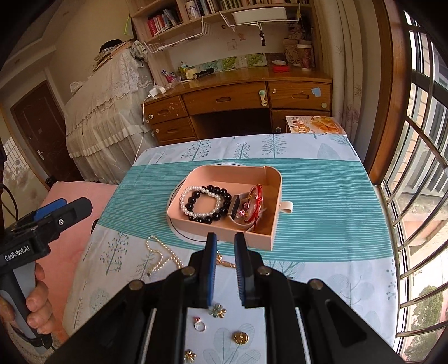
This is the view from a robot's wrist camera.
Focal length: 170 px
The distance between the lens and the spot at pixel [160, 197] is 15 inches.
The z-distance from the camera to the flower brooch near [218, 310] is 8 inches.
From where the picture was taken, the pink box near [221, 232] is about 10 inches away.
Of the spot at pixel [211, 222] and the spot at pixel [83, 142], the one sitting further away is the spot at pixel [83, 142].
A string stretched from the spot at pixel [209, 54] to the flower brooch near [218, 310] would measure 61 inches.
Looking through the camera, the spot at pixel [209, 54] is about 41 inches away.
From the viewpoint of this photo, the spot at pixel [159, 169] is 18 inches away.
